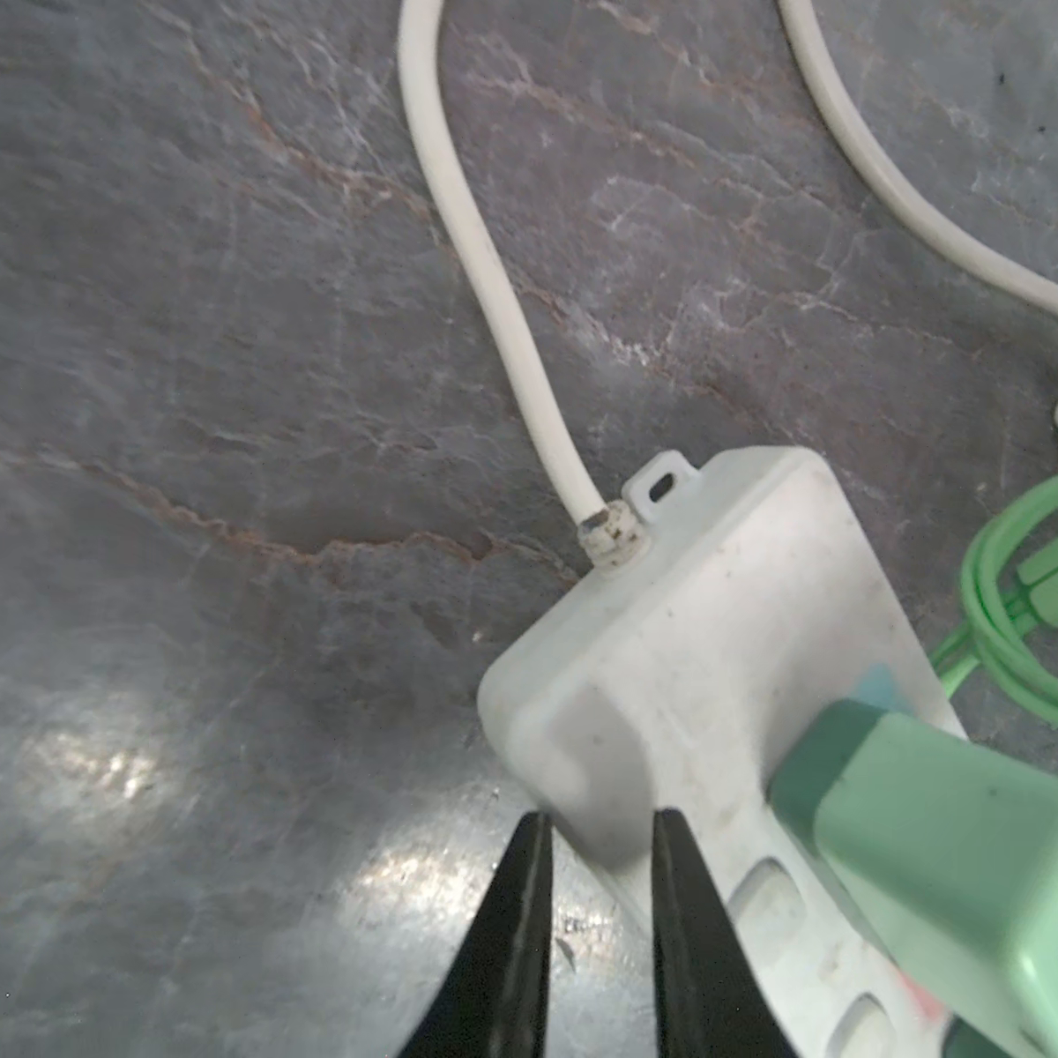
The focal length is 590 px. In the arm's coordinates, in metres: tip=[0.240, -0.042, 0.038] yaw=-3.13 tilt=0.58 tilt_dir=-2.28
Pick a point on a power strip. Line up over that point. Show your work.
Power strip: pixel (684, 642)
Spot straight below the gripper: (588, 847)
Gap right in the picture ≈ 0.018 m
Gap up in the picture ≈ 0.030 m
Picture right, in the arm's axes = (cos(yaw), sin(yaw)) = (cos(-3.13), sin(-3.13)) = (-1.000, -0.012)
Picture up, in the arm's axes = (-sin(yaw), cos(yaw)) = (0.012, -1.000)
Move = gap right * picture right + gap up * picture up = 0.018 * (-1.000, -0.012) + 0.030 * (0.012, -1.000) = (-0.018, -0.030) m
Goal = tip + move = (0.240, -0.042) + (-0.018, -0.030) = (0.222, -0.072) m
Distance to move = sqrt((-0.018)^2 + (-0.030)^2) = 0.035 m
Lined up before moving (within 0.02 m)? 0.035 >= 0.02, so no
